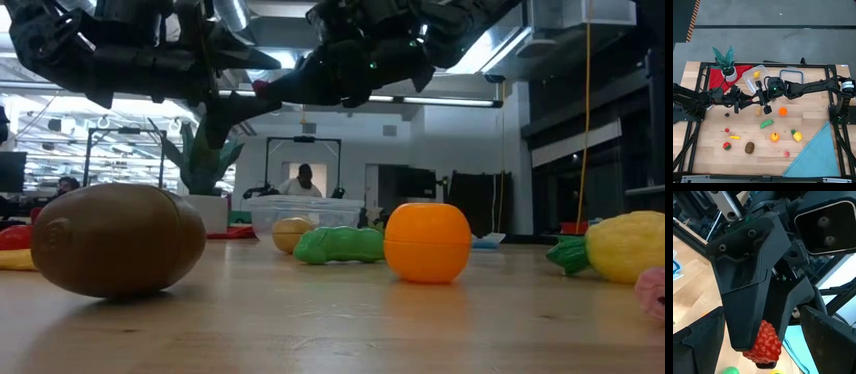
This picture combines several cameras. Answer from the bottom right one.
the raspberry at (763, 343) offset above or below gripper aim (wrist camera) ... 4 millimetres down
